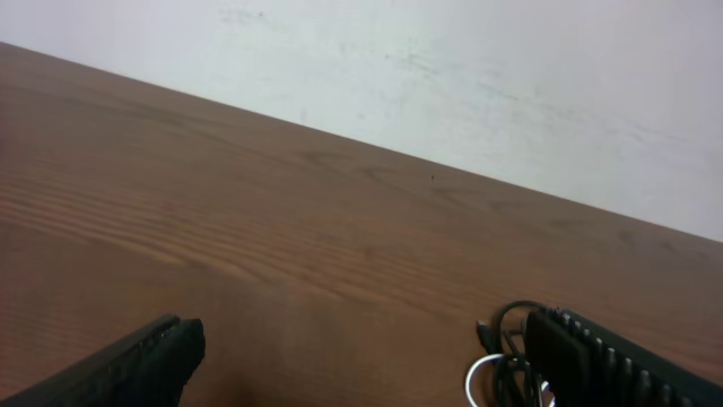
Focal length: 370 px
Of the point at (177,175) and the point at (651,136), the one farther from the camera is the point at (651,136).
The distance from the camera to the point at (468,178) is 0.62 m.
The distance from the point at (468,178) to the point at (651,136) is 0.32 m.
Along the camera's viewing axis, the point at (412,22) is 0.53 m out.
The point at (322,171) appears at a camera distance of 0.49 m.
